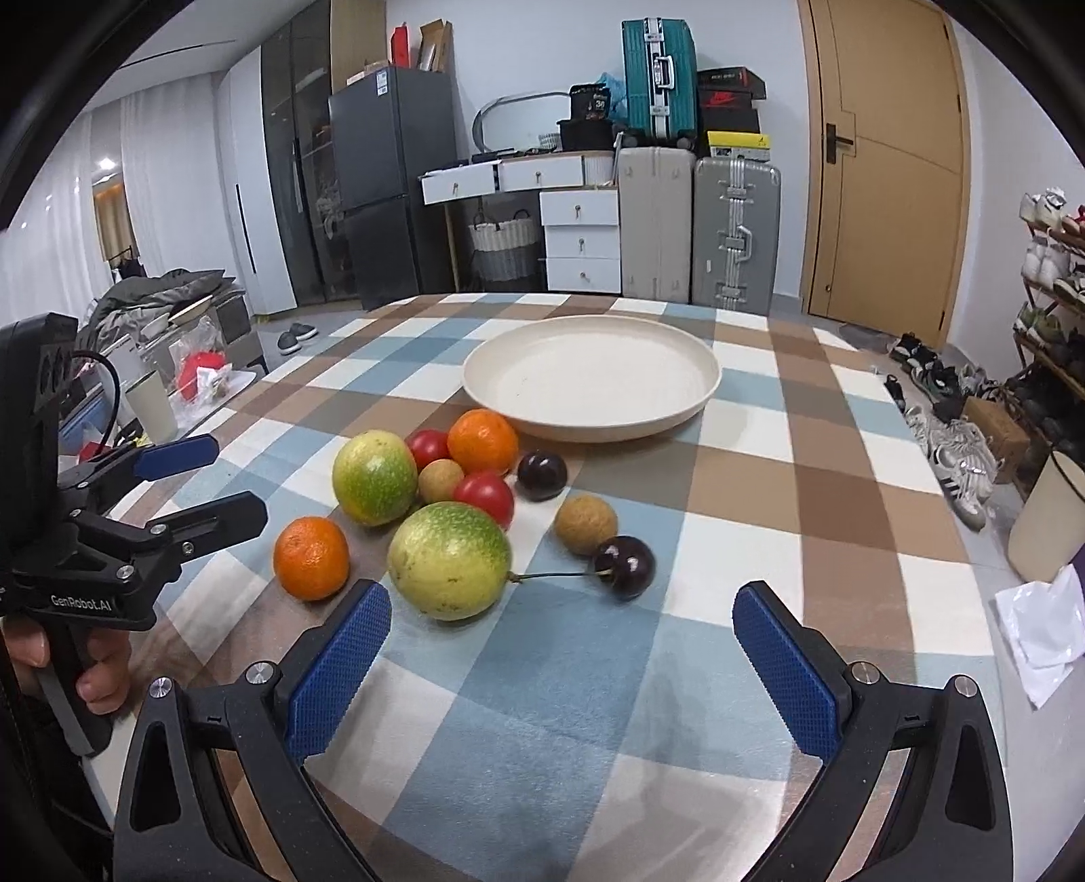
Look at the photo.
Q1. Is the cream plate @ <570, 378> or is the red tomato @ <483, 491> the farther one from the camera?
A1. the cream plate

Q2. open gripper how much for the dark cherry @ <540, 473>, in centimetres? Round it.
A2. around 4 cm

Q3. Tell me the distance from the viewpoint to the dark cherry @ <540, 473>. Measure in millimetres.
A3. around 285 mm

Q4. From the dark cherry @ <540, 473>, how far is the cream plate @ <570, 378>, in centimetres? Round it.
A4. around 18 cm

